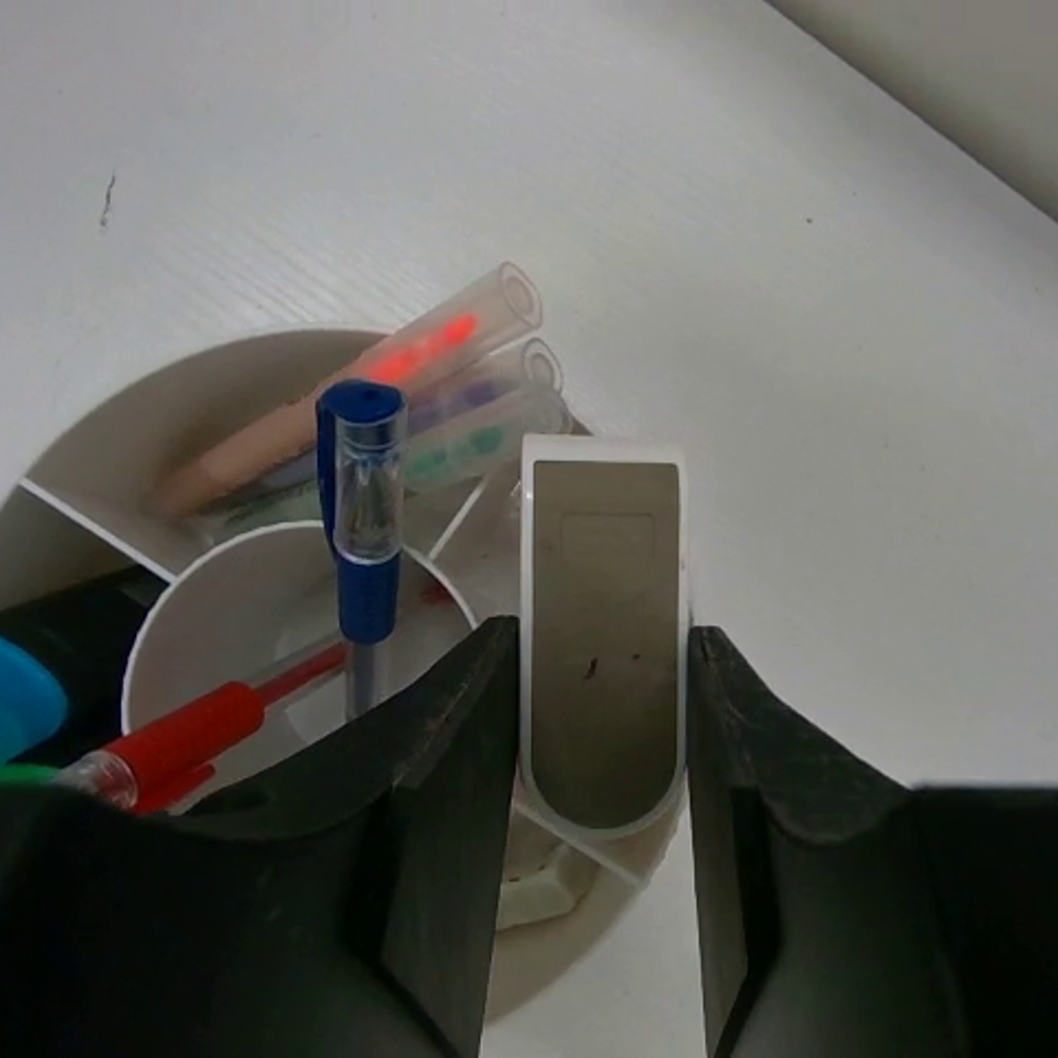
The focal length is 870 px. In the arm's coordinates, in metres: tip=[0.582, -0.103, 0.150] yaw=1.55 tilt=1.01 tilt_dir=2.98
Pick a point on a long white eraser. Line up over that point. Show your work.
Long white eraser: at (605, 594)
Where the gripper would land: (600, 640)
Gap right in the image ≈ -0.003 m
Gap up in the image ≈ 0.007 m
Image right, in the arm's axes = (cos(yaw), sin(yaw)) = (cos(1.55), sin(1.55)) = (0.021, 1.000)
Image up, in the arm's axes = (-sin(yaw), cos(yaw)) = (-1.000, 0.021)
Move = gap right * image right + gap up * image up = -0.003 * (0.021, 1.000) + 0.007 * (-1.000, 0.021) = (-0.007, -0.003) m
Goal = tip + move = (0.582, -0.103) + (-0.007, -0.003) = (0.575, -0.106) m
Distance to move = sqrt((-0.007)^2 + (-0.003)^2) = 0.008 m
Lined up already (within 0.02 m)? 0.008 < 0.02, so yes
